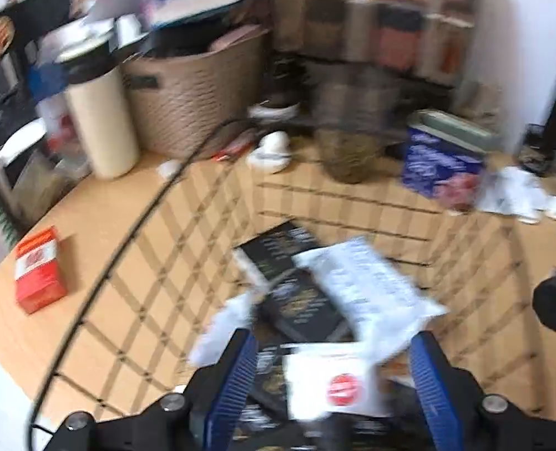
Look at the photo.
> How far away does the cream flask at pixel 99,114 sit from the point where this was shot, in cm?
roughly 34.6cm
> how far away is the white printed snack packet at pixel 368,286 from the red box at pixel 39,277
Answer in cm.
roughly 30.1cm
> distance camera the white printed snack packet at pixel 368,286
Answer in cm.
roughly 22.1cm
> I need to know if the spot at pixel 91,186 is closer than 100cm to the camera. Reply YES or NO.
YES
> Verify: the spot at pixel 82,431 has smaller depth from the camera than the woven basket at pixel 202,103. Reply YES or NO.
YES
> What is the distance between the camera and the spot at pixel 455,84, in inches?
roughly 12.8in
